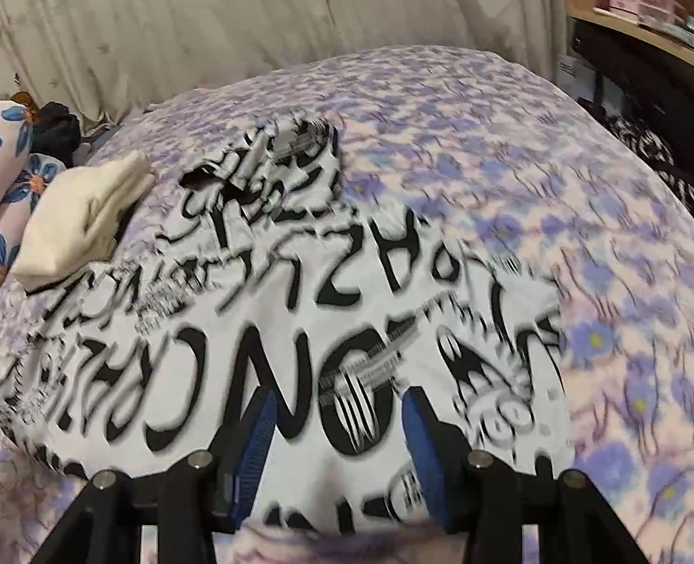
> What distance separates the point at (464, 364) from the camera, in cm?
22.9 centimetres
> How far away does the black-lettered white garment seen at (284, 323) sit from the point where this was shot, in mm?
273 millimetres
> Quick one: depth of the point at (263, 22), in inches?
38.3 inches
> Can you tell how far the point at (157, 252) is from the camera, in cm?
39.2 centimetres
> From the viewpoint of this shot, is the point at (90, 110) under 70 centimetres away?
no
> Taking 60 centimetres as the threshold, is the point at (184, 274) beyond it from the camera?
no
